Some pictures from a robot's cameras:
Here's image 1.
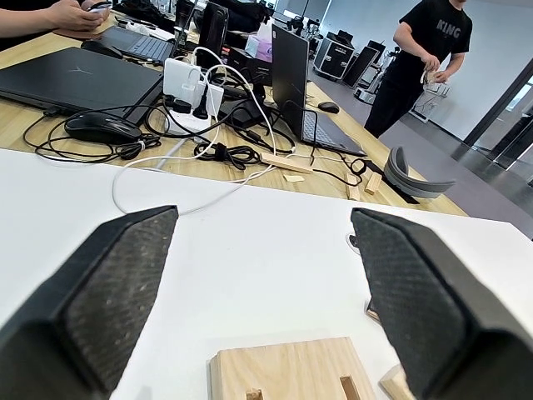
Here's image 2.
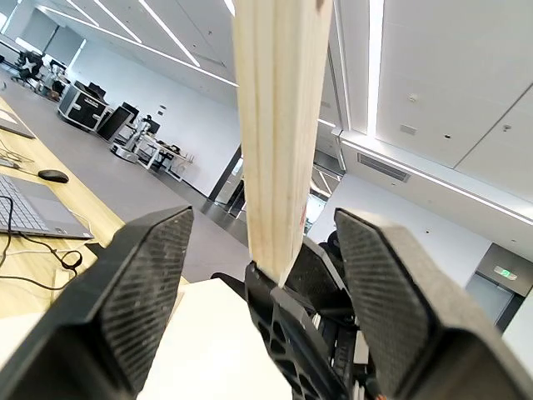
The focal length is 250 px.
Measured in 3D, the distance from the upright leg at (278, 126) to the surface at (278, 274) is 0.066 metres.
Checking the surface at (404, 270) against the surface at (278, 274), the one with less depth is the surface at (404, 270).
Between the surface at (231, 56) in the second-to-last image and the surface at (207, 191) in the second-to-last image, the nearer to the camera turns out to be the surface at (207, 191) in the second-to-last image.
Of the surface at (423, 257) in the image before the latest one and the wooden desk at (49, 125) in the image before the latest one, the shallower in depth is the surface at (423, 257) in the image before the latest one.
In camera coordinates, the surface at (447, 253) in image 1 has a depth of 0.062 metres.
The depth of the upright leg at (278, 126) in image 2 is 0.079 metres.
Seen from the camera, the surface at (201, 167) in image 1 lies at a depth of 0.459 metres.
